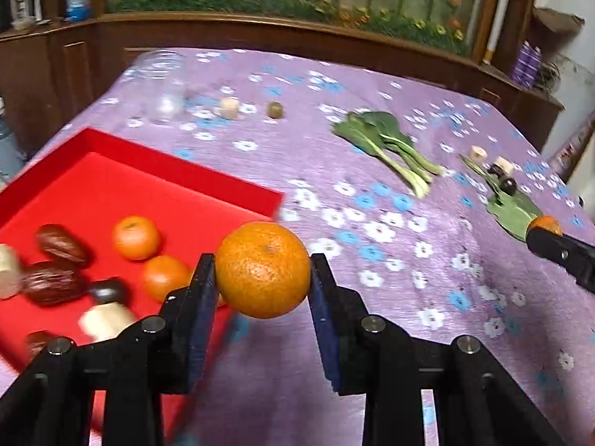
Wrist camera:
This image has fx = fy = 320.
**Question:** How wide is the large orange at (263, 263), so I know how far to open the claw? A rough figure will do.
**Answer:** 3 cm.

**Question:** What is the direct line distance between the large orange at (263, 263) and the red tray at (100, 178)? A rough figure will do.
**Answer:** 27 cm.

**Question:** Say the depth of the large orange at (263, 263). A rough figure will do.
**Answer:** 10 cm.

